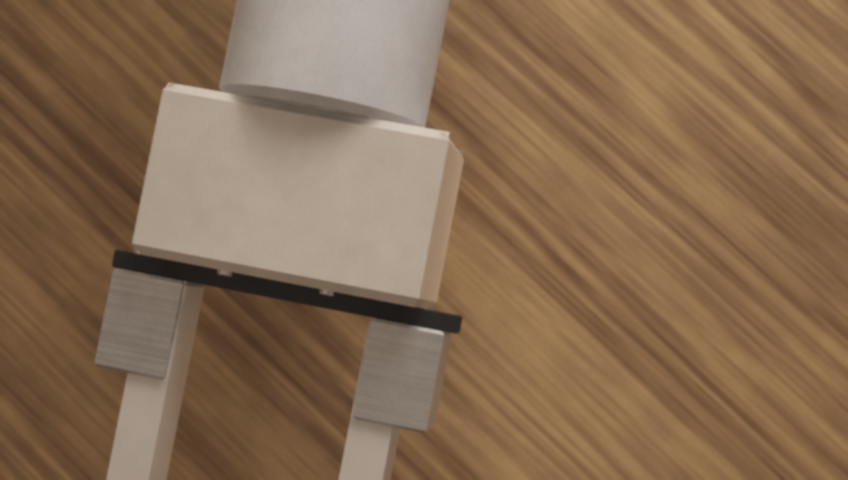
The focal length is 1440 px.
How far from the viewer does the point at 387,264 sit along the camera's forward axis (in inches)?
17.75

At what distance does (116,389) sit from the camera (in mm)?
617

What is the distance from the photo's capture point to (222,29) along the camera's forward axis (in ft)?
2.104

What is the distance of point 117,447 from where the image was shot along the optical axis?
1.550 feet

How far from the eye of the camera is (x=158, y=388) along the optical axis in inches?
18.59

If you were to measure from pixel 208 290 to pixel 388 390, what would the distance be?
0.184 metres

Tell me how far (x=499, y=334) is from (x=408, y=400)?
165mm

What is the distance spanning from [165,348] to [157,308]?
0.013 meters

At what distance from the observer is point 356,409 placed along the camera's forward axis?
46.2cm

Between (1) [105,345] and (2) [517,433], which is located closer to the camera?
(1) [105,345]

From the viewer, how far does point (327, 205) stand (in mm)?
454

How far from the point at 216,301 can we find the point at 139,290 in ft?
0.493

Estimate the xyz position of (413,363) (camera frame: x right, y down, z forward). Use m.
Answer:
(-0.003, 0.039, 0.461)

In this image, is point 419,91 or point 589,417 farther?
point 589,417

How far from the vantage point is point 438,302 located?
623 millimetres

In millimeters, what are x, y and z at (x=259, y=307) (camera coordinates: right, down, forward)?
(-71, 29, 622)

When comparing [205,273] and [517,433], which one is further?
[517,433]

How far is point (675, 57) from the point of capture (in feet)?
2.096

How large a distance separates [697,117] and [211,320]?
0.230 meters

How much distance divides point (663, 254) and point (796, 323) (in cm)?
6.4

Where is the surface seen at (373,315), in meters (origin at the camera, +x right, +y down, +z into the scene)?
(-0.016, 0.025, 0.470)
